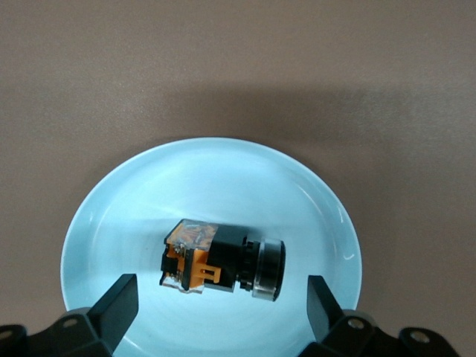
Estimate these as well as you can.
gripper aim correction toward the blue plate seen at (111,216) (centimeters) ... 6.8 left, then 4.0 up
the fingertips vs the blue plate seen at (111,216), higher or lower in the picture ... lower
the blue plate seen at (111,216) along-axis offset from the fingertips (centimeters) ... 1.5
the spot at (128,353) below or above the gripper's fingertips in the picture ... below
